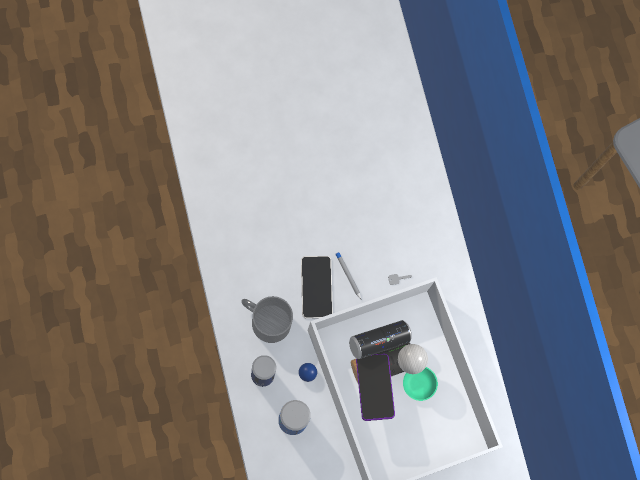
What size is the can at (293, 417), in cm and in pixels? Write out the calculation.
Physical size ≈ 7.6 cm
Opposite edges: (286, 433), (301, 402)
Size in pixels = √((301 - 286)² + (433 - 402)²) = 34 px
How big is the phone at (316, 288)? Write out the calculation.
Physical size ≈ 14.5 cm
Opposite edges: (315, 256), (317, 318)
Size in pixels = √((317 - 315)² + (318 - 256)²) = 62 px
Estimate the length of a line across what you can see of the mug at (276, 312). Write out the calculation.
Physical size ≈ 9.7 cm
Opposite edges: (252, 323), (290, 307)
Size in pixels = √((290 - 252)² + (323 - 307)²) = 41 px
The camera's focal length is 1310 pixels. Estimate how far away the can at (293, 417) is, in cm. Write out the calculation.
Distance from the camera = focal length · physical size / size in pixels = 1310 · 7.6 / 34 = 292.8 cm
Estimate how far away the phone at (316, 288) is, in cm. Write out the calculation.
Distance from the camera = focal length · physical size / size in pixels = 1310 · 14.5 / 62 = 306.4 cm
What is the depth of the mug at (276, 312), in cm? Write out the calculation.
Distance from the camera = focal length · physical size / size in pixels = 1310 · 9.7 / 41 = 309.9 cm
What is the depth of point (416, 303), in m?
3.02
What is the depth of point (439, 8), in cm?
354.1
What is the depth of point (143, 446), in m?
3.73
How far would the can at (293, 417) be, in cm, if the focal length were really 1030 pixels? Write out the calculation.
Distance from the camera = focal length · physical size / size in pixels = 1030 · 7.6 / 34 = 230.2 cm
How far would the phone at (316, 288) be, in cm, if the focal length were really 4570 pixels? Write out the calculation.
Distance from the camera = focal length · physical size / size in pixels = 4570 · 14.5 / 62 = 1068.8 cm
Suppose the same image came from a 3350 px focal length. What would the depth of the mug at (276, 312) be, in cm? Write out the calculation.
Distance from the camera = focal length · physical size / size in pixels = 3350 · 9.7 / 41 = 792.6 cm
